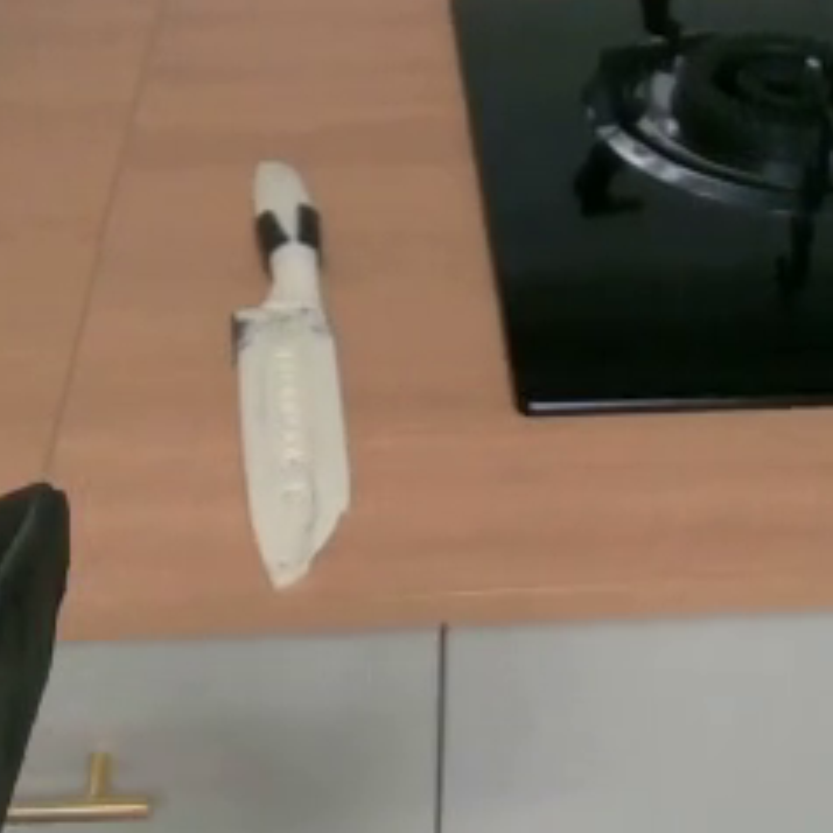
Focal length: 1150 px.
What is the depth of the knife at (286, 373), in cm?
48.1
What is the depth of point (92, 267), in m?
0.56
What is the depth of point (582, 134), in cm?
63.6
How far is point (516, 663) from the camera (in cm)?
48.5
